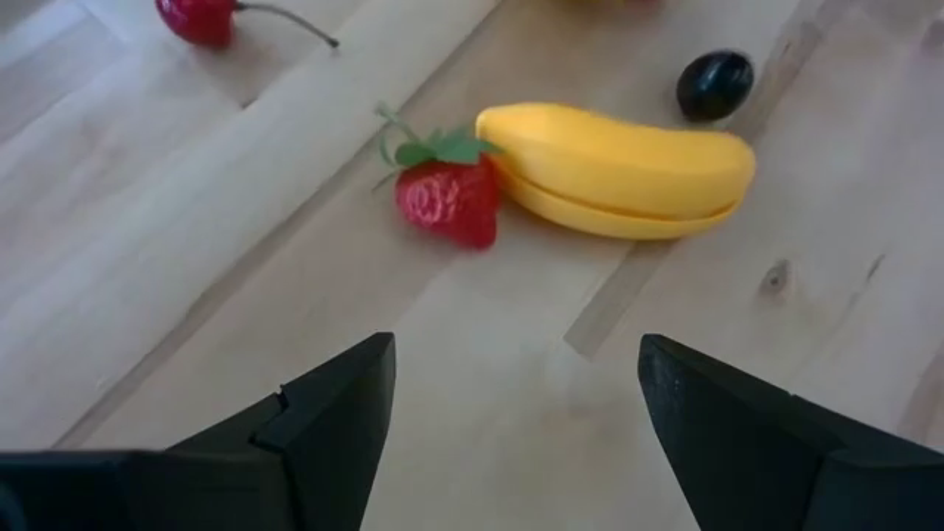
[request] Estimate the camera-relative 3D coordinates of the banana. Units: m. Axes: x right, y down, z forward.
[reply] (0.043, -0.027, 0.139)
